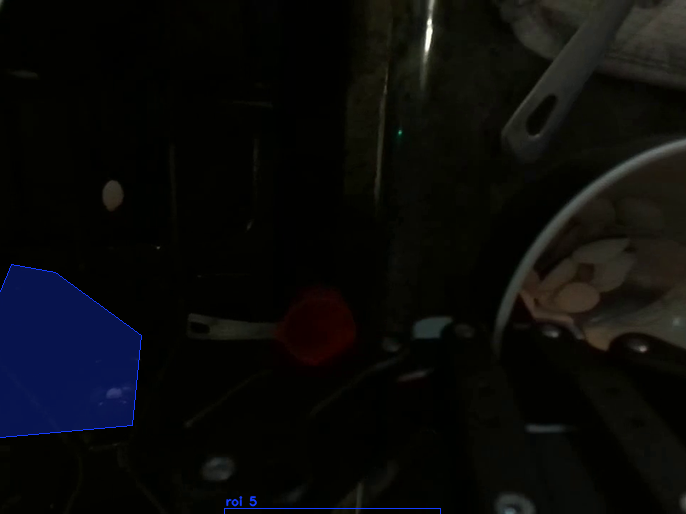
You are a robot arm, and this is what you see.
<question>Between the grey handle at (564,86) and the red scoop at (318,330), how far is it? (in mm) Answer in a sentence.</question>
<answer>The distance of the red scoop at (318,330) from the grey handle at (564,86) is about 236 millimetres.</answer>
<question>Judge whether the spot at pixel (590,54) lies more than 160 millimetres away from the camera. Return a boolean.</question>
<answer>true</answer>
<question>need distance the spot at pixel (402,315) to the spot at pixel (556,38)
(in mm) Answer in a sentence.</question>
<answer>The 3D distance between the spot at pixel (402,315) and the spot at pixel (556,38) comes to 140 millimetres.</answer>
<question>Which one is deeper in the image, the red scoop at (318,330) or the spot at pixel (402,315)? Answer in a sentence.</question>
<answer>Measured from the camera, the farther of the spot at pixel (402,315) and the red scoop at (318,330) is the red scoop at (318,330).</answer>
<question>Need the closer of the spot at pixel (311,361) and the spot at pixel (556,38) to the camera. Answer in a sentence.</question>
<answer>Measured from the camera, the closer of the spot at pixel (311,361) and the spot at pixel (556,38) is the spot at pixel (556,38).</answer>
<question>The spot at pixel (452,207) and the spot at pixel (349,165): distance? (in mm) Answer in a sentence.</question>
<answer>The vector from the spot at pixel (452,207) to the spot at pixel (349,165) has a length of 136 millimetres.</answer>
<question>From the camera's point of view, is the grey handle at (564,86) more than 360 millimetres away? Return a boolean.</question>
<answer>false</answer>
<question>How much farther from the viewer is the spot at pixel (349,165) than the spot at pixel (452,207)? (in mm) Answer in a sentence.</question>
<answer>The extra depth of the spot at pixel (349,165) over the spot at pixel (452,207) is 122 millimetres.</answer>
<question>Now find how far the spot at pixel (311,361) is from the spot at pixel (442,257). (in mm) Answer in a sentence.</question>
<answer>The spot at pixel (442,257) and the spot at pixel (311,361) sit about 177 millimetres from each other.</answer>
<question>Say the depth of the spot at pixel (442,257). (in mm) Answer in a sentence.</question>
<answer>The spot at pixel (442,257) has a depth from the camera of 242 millimetres.</answer>
